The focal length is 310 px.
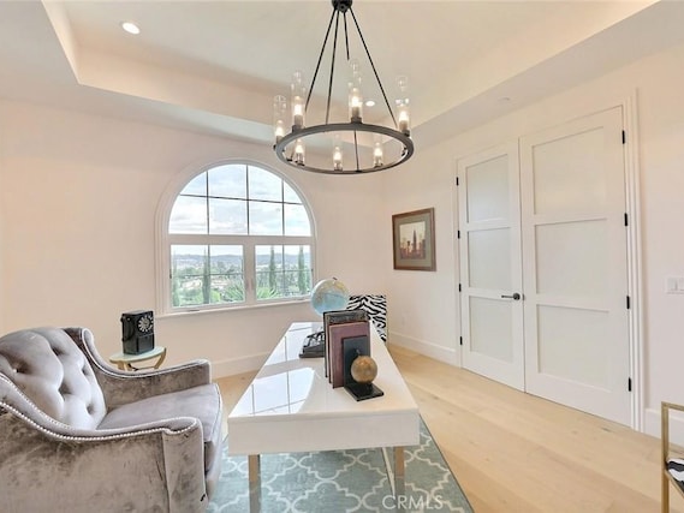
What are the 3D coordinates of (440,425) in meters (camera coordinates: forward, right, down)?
(2.28, 0.74, 1.27)

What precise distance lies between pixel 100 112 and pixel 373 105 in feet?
8.20

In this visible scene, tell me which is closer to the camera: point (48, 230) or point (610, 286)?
point (610, 286)

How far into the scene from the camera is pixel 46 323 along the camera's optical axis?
2.68 m

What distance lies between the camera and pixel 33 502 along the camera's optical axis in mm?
1095

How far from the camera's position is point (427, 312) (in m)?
3.84

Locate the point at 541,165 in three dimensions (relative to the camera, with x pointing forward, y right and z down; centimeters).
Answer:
(262, 174, -80)

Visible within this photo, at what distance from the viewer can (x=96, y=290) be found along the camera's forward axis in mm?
2846

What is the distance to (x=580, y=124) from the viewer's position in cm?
235

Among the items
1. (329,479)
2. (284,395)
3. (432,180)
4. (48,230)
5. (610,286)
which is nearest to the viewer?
(284,395)

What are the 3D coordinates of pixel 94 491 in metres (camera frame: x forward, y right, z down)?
(1.14, -0.88, 0.84)

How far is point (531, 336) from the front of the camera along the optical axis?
2713 millimetres

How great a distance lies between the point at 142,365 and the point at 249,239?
1619 mm

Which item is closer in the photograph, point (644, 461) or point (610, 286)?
point (644, 461)

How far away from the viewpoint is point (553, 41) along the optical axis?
202 centimetres

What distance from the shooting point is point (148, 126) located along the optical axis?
10.1 ft

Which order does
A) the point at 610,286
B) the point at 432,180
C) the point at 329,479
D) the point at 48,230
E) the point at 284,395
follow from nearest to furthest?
the point at 284,395 → the point at 329,479 → the point at 610,286 → the point at 48,230 → the point at 432,180

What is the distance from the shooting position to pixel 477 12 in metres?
2.00

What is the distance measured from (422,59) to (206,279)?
9.66 ft

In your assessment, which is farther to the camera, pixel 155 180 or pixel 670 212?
pixel 155 180

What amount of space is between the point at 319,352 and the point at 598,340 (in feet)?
7.13

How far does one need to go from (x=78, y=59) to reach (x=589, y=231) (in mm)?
4057

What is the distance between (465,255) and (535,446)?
1.85m
